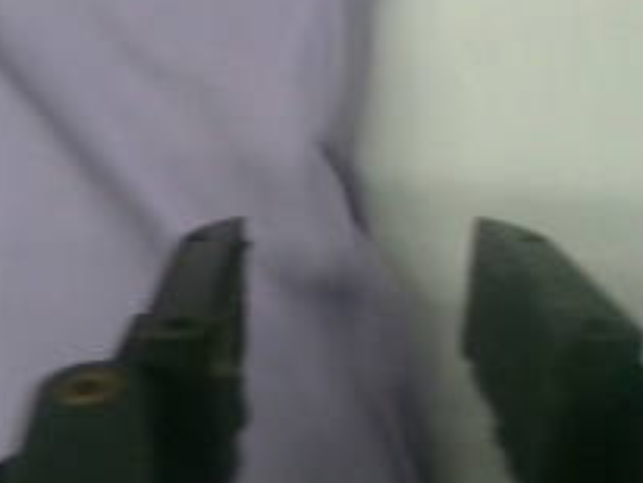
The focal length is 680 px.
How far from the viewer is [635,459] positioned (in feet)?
0.240

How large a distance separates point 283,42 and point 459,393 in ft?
0.315

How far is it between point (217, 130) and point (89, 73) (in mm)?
44

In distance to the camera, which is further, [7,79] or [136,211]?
[7,79]

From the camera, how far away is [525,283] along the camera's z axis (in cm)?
8.5

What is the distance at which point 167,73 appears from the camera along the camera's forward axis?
0.177 meters

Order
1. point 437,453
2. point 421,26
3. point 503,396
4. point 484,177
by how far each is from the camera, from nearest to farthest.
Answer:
point 503,396 → point 437,453 → point 484,177 → point 421,26

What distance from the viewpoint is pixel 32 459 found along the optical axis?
6.0 cm

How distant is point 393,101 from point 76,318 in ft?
0.304

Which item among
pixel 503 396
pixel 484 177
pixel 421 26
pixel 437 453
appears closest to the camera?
pixel 503 396

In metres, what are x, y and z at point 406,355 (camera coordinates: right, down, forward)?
(0.016, 0.022, 0.131)

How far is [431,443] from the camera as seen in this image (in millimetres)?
132

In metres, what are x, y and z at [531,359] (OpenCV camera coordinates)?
(0.024, 0.014, 0.081)

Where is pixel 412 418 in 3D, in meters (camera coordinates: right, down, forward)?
(0.017, 0.032, 0.126)

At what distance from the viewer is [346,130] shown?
0.528ft

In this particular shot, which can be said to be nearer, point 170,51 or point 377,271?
point 377,271

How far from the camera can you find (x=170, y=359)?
0.239 feet

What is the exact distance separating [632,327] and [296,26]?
0.124 m

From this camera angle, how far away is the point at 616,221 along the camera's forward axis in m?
0.146

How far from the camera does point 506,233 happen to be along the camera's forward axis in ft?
0.323

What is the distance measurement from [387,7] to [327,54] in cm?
2.5

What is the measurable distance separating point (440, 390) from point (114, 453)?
8.4 centimetres

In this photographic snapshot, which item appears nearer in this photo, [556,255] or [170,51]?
[556,255]
